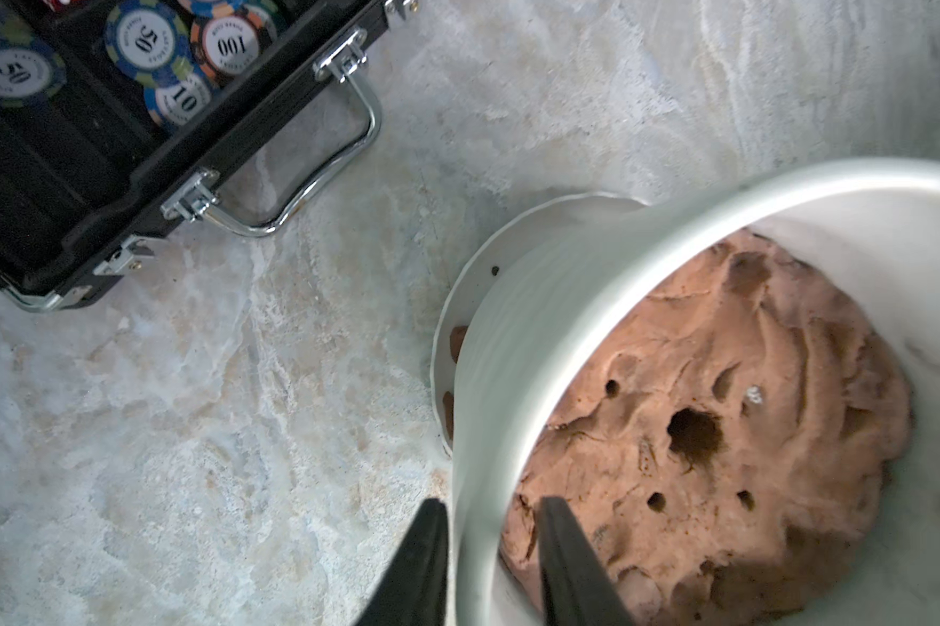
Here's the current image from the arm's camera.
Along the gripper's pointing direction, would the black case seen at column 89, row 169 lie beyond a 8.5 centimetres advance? Yep
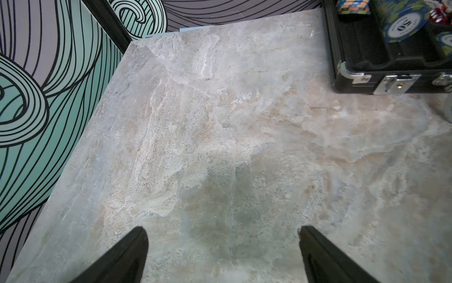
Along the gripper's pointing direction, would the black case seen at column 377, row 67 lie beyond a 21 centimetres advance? Nope
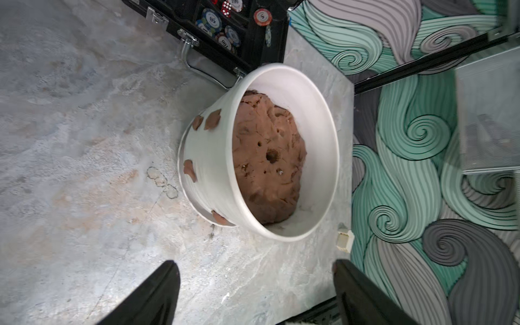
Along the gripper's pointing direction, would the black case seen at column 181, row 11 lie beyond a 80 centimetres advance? Nope
